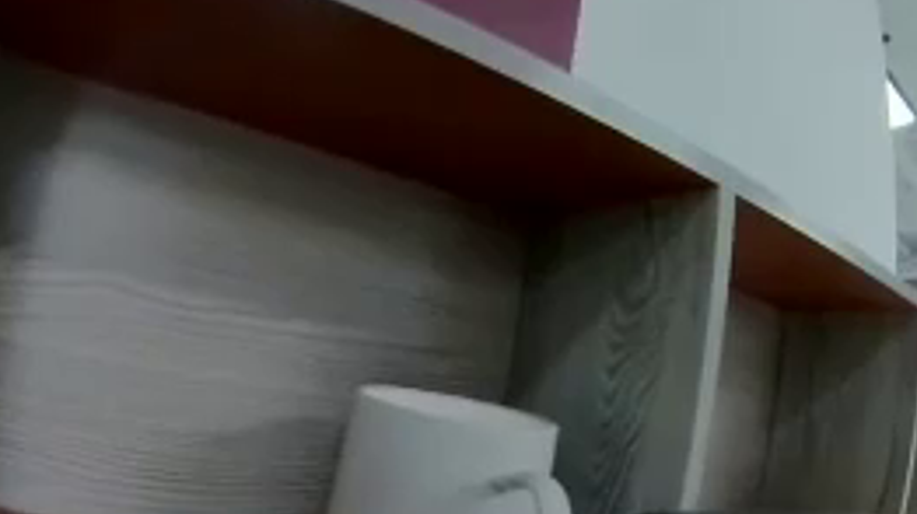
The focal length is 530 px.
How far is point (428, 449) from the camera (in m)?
0.168
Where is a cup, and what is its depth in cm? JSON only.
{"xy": [428, 459], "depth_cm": 16.7}
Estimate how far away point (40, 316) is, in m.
0.195
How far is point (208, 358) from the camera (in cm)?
23.1
